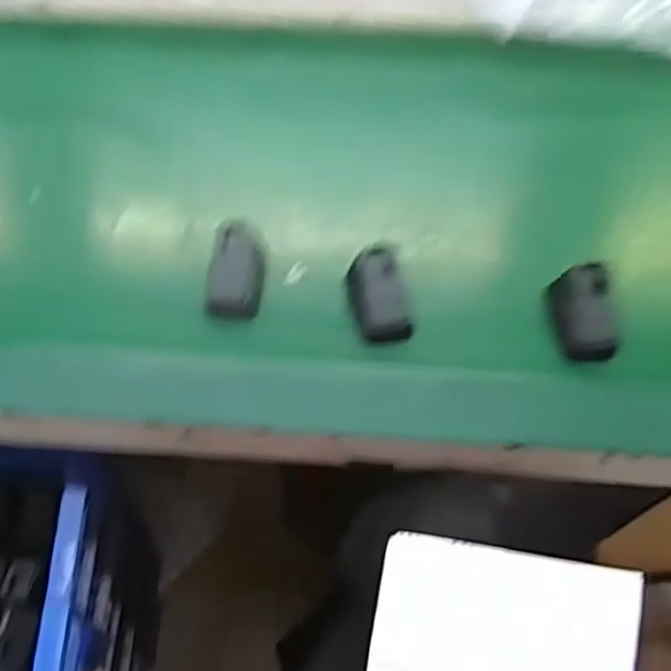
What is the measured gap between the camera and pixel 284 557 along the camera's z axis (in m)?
1.051

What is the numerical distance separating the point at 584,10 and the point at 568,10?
0.014 m

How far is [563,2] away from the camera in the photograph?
0.702 metres

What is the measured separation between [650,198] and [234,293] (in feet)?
4.322

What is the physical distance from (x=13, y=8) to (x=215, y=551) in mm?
764

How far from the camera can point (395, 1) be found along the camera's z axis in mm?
757

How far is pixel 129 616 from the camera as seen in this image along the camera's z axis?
2.450 feet

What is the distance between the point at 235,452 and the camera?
1.680ft

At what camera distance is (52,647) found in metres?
0.487

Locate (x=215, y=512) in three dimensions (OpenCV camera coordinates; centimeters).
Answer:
(-20.0, 29.8, 112.0)

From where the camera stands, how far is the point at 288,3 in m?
0.783

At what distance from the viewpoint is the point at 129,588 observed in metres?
0.752

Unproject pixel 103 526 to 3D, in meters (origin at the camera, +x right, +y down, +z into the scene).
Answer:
(-0.225, 0.188, 0.649)

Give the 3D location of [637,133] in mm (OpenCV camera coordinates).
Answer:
(629, -400, 1640)

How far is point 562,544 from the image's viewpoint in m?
0.752
